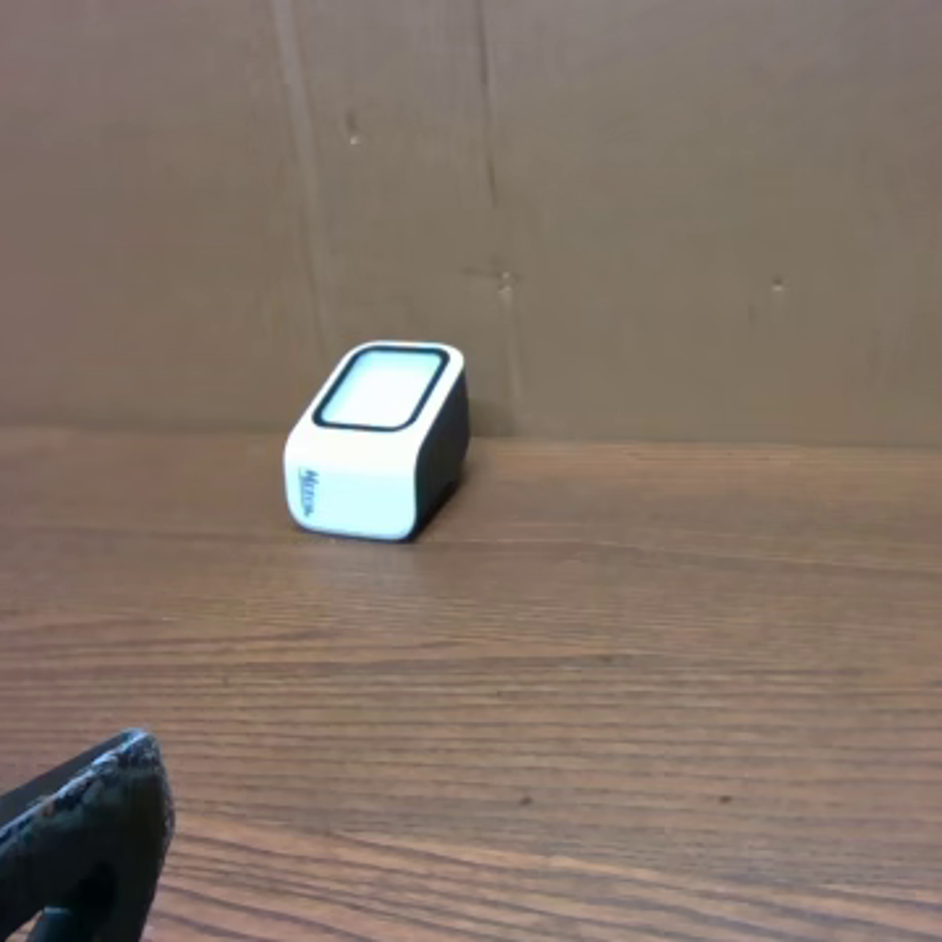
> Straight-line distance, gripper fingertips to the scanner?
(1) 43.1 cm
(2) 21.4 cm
(1) 43.1 cm
